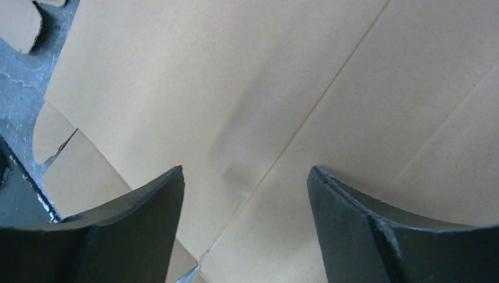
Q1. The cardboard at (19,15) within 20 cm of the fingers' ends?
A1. No.

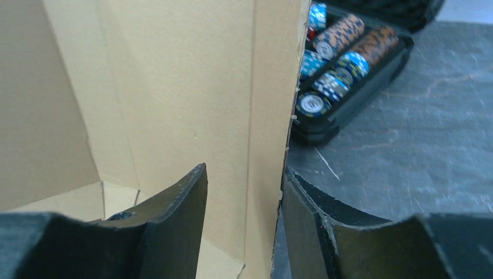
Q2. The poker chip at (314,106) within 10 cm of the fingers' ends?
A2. No.

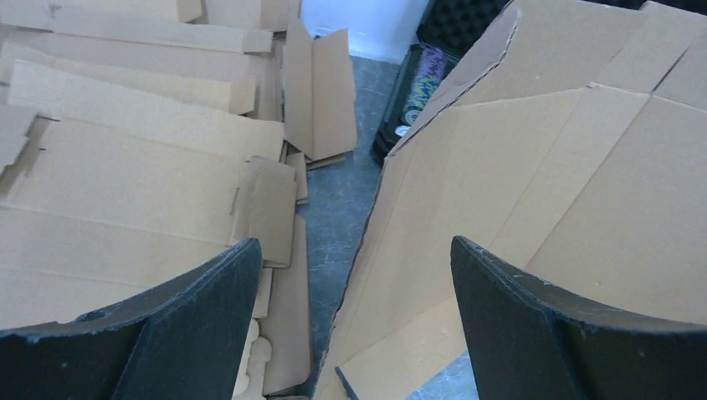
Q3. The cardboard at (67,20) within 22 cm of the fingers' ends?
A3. No.

